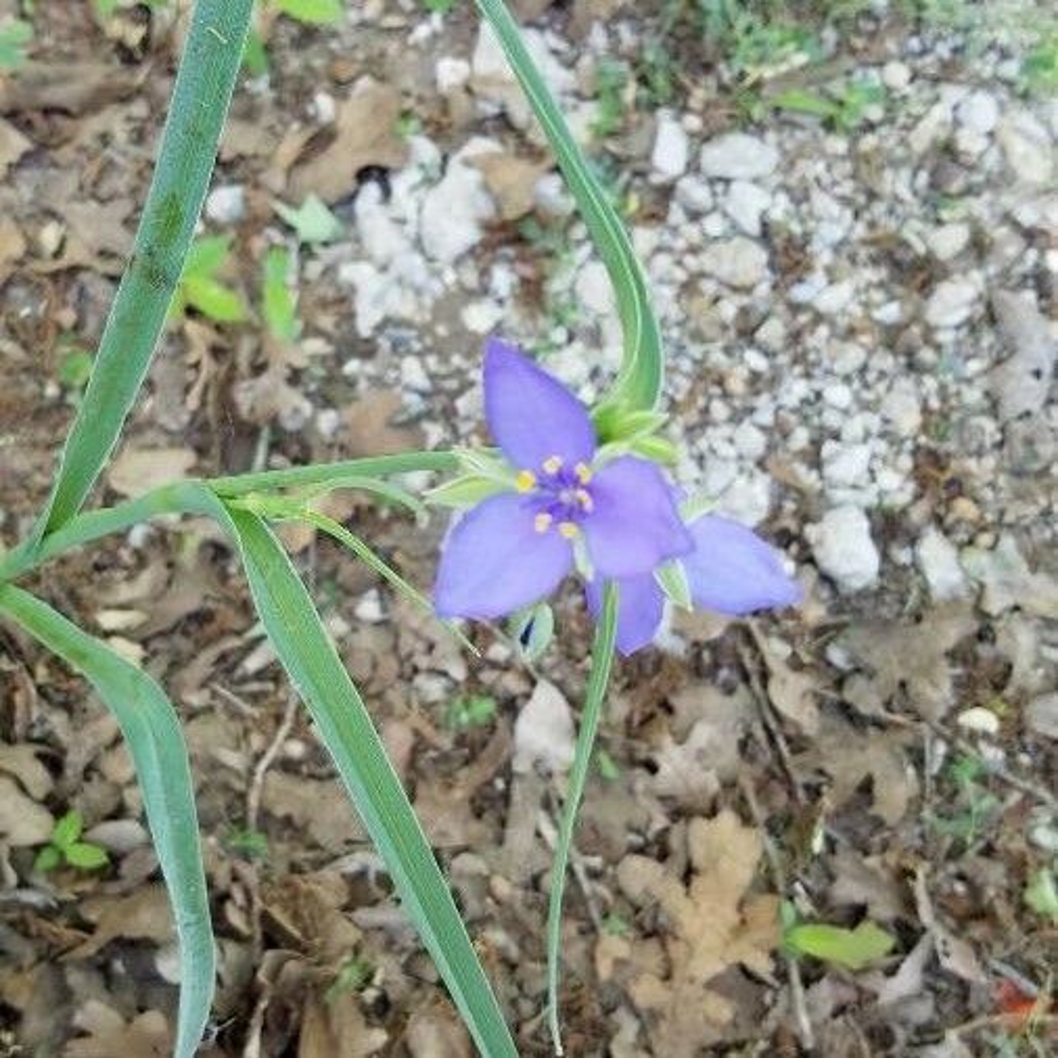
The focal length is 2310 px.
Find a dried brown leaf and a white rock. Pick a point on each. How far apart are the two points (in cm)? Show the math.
Dried brown leaf: at (354, 143), depth ≈ 69.2 cm
White rock: at (456, 208), depth ≈ 69.4 cm
Difference across the image ≈ 3.6 cm
Depth difference = 69.4 - 69.2 = 0.2 cm
Total distance = √(difference across the image² + depth difference²) = √(3.6² + 0.2²) = 3.6 cm
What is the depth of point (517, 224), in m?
0.69
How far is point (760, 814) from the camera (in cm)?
65.8
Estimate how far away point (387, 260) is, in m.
0.69
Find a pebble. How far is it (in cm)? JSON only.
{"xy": [845, 548], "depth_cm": 67.8}
